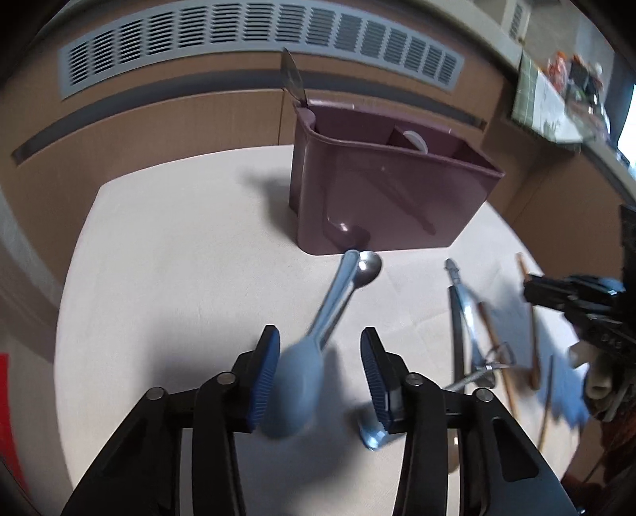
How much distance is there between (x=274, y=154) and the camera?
298 millimetres

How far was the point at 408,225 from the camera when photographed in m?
0.197

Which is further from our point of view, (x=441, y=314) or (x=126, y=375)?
(x=441, y=314)

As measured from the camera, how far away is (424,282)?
0.208 metres

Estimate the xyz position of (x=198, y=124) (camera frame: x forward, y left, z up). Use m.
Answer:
(0.243, 0.153, 0.184)

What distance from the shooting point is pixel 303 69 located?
9.05 inches

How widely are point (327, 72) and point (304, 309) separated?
0.963 ft

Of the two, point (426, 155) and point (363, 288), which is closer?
point (426, 155)

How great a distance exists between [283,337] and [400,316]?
9.2 centimetres

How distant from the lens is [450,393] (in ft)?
0.225

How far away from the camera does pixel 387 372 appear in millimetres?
82

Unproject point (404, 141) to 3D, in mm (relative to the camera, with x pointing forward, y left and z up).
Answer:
(185, -76, 112)

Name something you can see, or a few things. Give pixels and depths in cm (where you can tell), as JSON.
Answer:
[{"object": "maroon utensil caddy", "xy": [390, 199], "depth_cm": 16.7}, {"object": "cluttered counter", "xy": [557, 87]}, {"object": "white table", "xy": [167, 246], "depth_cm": 18.4}, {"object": "light blue spoon", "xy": [306, 365], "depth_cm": 13.0}, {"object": "grey vent", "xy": [254, 40]}, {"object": "metal spoon", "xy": [368, 268], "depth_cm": 20.4}]

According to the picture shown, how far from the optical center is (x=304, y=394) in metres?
0.122

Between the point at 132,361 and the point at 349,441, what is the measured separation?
15.2 cm

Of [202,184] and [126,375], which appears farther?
[202,184]

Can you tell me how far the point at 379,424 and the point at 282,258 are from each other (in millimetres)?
144

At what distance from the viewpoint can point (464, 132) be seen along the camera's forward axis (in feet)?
1.250
